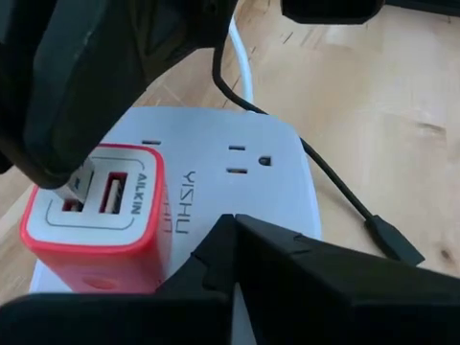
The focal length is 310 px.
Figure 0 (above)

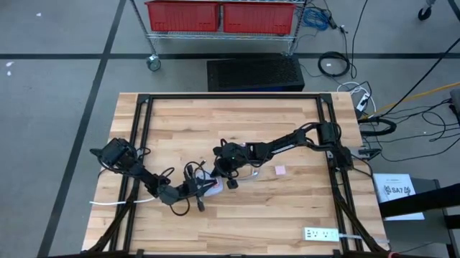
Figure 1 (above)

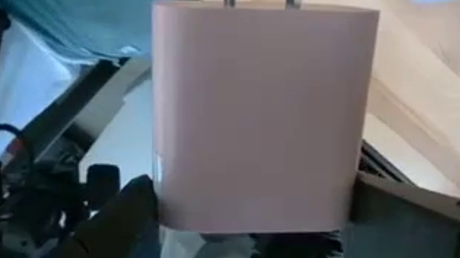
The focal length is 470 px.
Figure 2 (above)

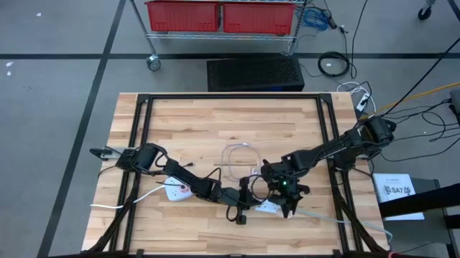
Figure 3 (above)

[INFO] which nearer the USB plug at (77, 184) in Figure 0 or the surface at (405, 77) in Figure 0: The USB plug at (77, 184) in Figure 0.
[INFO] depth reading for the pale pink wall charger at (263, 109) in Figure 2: 10.4 centimeters.
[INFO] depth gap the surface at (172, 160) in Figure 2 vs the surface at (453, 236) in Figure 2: 4.0 centimeters.
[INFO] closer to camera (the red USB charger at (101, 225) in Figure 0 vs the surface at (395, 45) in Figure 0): The red USB charger at (101, 225) in Figure 0.
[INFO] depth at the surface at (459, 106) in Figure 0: 23.5 centimeters.
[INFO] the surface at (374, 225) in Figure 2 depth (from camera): 8.7 centimeters.
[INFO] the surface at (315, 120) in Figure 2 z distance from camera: 10.5 centimeters.
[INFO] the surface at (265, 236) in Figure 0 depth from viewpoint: 8.0 centimeters.
